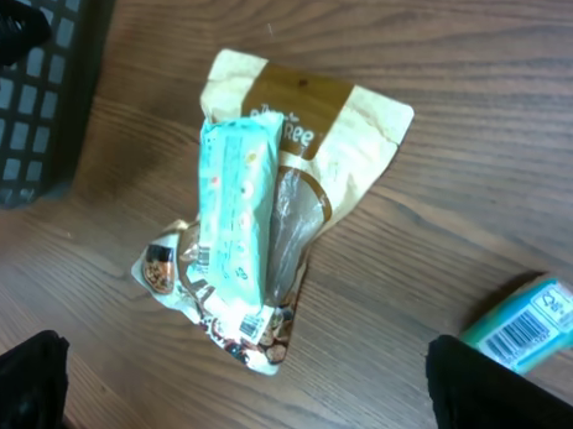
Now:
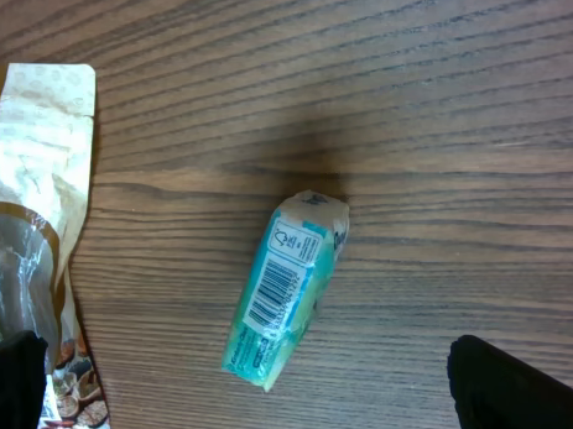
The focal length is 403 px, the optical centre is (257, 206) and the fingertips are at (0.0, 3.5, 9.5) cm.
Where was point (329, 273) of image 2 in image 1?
out of view
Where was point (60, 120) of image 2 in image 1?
[376, 138]
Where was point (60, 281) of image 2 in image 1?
[306, 247]
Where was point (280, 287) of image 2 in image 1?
[526, 334]
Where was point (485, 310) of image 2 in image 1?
out of view
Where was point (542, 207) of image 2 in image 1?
out of view
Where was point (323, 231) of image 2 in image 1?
out of view
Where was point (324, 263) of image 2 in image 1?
out of view
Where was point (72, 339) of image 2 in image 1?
[294, 292]
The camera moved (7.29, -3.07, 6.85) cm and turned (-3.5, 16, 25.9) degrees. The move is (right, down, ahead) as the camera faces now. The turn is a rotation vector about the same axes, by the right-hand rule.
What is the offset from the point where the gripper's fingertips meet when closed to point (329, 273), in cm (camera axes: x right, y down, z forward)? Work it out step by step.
Match in image 1: out of view, so can't triangulate
Depth by eye ≈ 15.1 cm
Right of the camera = (x − centre x) × depth ÷ focal length = (329 − 257) × 15.1 ÷ 403 = 2.7 cm
Down from the camera = (y − centre y) × depth ÷ focal length = (273 − 206) × 15.1 ÷ 403 = 2.5 cm
From the fingertips = (right, down, depth) − fingertips = (2.7, 2.5, 15.1) − (0.0, 3.5, 9.5) = (2.7, -1.0, 5.6) cm
Is that point where the fingertips would close? no
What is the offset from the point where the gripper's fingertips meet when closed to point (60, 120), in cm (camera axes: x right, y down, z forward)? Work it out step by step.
Match in image 1: (376, 138)
Lens distortion: small
Without the rotation = (376, 138) rotated by (3.5, -16, -25.9) degrees = (219, 96)
Parallax in x = 219 − 60 = 159 px
Pixels from centre = 219 − 257 = -38 px
Depth = (focal length × move right − pixels from centre × move ahead) ÷ parallax = (403 × 7.29 − (-38) × 6.85) ÷ 159 = (2937.87 − (-260.3)) ÷ 159 = 3198.17 ÷ 159 = 20.1 cm
Right of the camera = (x − centre x) × depth ÷ focal length = (60 − 257) × 20.1 ÷ 403 = -9.8 cm
Down from the camera = (y − centre y) × depth ÷ focal length = (120 − 206) × 20.1 ÷ 403 = -4.3 cm
From the fingertips = (right, down, depth) − fingertips = (-9.8, -4.3, 20.1) − (0.0, 3.5, 9.5) = (-9.8, -7.8, 10.6) cm
Is that point where the fingertips would close? no
